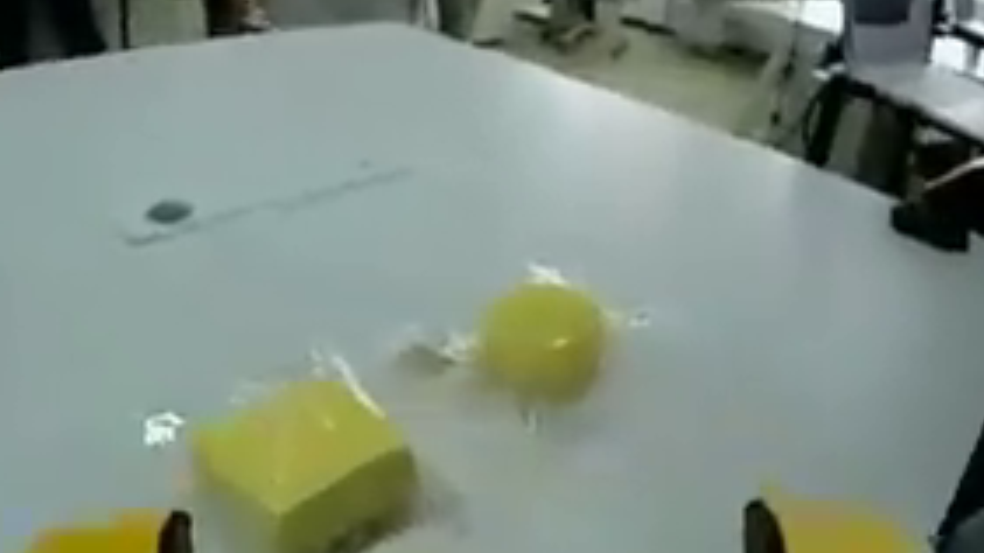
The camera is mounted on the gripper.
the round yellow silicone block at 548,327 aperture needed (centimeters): 7.8
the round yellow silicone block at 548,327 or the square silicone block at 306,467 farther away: round yellow silicone block
